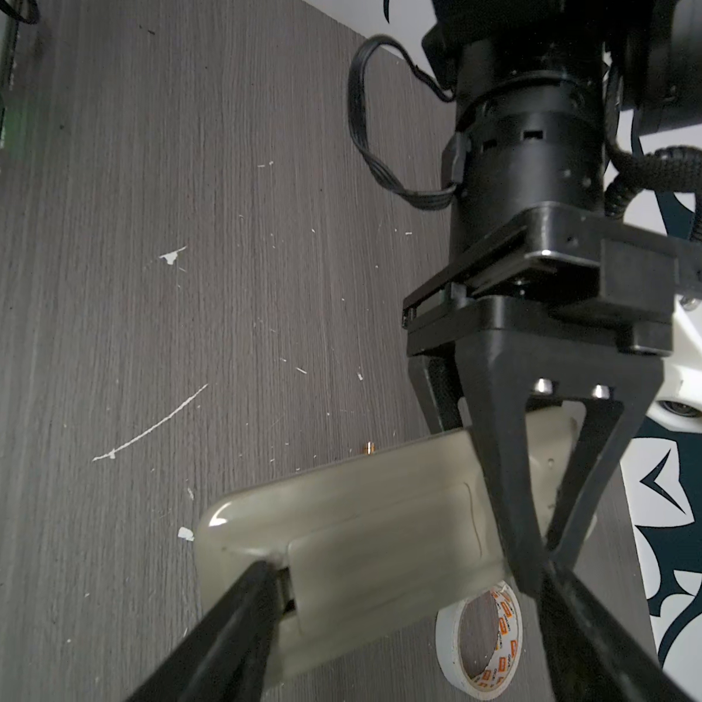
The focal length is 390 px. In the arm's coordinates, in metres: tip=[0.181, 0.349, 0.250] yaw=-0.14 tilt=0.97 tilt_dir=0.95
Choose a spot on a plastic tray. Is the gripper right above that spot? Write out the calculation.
Plastic tray: pixel (336, 486)
Where the gripper would land: (367, 571)
Offset right in the image ≈ -0.010 m
Offset up in the image ≈ 0.021 m
Image right, in the arm's axes = (cos(yaw), sin(yaw)) = (cos(-0.14), sin(-0.14)) = (0.990, -0.140)
Image up, in the arm's axes = (-sin(yaw), cos(yaw)) = (0.140, 0.990)
Move = offset right * image right + offset up * image up = -0.010 * (0.990, -0.140) + 0.021 * (0.140, 0.990) = (-0.007, 0.022) m
New position = tip + move = (0.181, 0.349) + (-0.007, 0.022) = (0.174, 0.371) m
Length of the move = sqrt((-0.007)^2 + 0.022^2) = 0.023 m
Lined up (within 0.02 m)? 0.023 >= 0.02, so no
